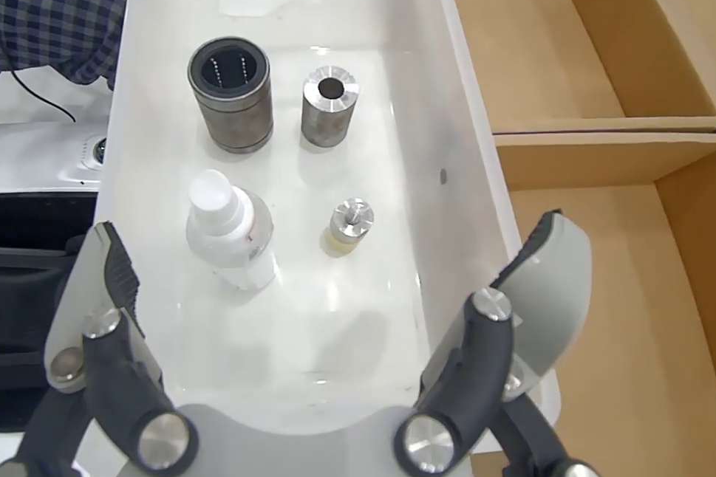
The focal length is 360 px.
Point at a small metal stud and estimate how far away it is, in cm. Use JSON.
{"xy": [349, 224], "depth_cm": 21.7}
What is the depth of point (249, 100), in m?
0.222
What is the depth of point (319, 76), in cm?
24.6
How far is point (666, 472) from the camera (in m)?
0.212
